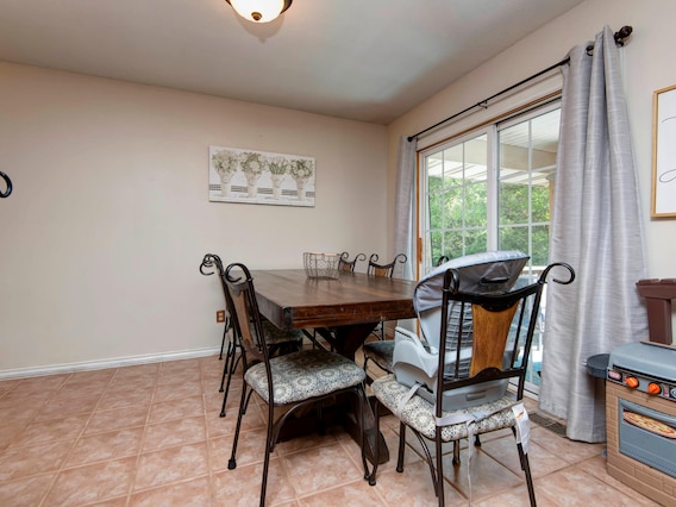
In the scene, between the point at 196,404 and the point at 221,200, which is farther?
the point at 221,200

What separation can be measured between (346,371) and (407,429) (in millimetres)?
709

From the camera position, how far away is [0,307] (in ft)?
9.22

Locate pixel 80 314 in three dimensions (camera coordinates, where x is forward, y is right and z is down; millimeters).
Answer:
(2990, -2101, 500)

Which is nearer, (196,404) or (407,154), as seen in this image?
(196,404)

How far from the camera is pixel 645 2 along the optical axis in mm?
1648

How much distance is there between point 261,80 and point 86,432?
2.75 meters

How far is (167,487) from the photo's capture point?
4.90 ft

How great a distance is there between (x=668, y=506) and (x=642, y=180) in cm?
139

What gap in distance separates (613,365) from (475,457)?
74cm

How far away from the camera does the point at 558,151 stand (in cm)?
194

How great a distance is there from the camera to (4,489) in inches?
59.6

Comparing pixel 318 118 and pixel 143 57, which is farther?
pixel 318 118

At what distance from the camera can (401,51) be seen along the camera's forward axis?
252 cm

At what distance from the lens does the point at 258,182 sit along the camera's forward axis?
3.50 metres

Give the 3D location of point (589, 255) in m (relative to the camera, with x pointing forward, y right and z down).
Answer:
(1.71, 1.27, 0.01)

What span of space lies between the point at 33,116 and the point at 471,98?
11.3 feet

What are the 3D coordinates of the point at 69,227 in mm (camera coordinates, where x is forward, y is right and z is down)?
(2964, -2167, -209)

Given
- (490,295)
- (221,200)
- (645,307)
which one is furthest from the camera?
(221,200)

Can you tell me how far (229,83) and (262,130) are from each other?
536 mm

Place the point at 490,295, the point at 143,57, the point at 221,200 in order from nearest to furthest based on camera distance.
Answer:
the point at 490,295, the point at 143,57, the point at 221,200

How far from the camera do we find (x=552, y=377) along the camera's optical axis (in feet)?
6.21

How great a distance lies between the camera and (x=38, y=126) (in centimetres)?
289
